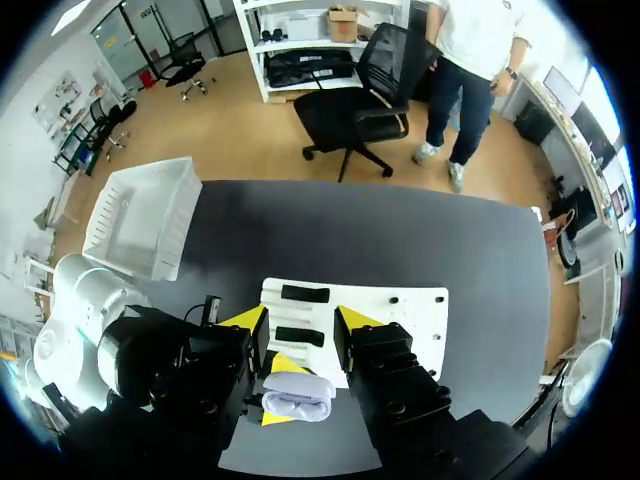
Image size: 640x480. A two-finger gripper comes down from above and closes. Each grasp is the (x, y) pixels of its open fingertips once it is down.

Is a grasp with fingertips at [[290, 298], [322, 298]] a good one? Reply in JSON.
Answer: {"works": false, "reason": "too_narrow"}

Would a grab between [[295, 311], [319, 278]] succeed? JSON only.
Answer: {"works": true}

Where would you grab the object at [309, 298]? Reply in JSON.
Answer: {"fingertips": [[304, 309], [308, 281]]}

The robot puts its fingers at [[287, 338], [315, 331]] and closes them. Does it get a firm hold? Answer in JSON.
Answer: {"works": false, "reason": "too_narrow"}

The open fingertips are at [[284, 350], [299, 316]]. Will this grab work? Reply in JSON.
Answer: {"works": true}

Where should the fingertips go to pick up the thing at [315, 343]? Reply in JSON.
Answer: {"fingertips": [[299, 348], [302, 320]]}

